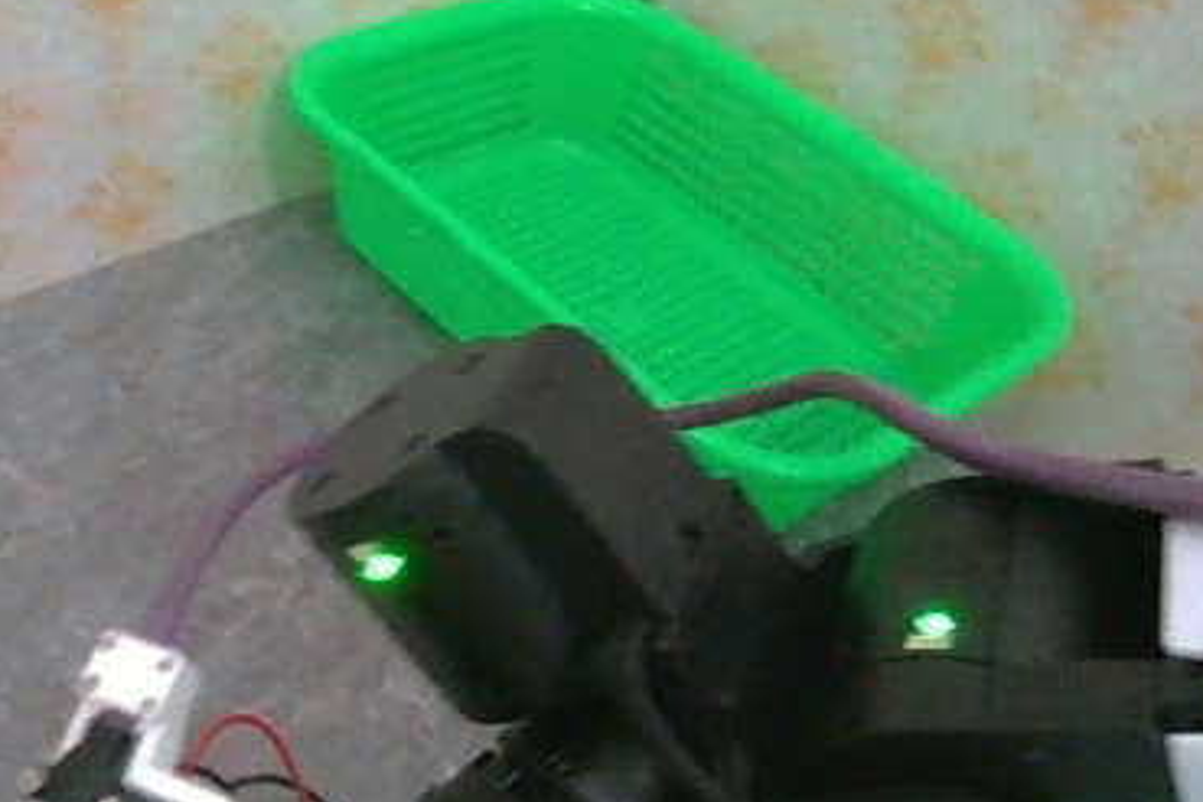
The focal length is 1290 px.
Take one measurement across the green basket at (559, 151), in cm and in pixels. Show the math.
Actual span ~ 39.5 cm
Opposite edges: (296, 87), (1064, 338)
Span in the image = sqrt((1064 - 296)**2 + (338 - 87)**2) = 808 px
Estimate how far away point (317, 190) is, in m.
0.761
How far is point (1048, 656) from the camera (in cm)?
20.6
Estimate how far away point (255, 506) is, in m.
0.580
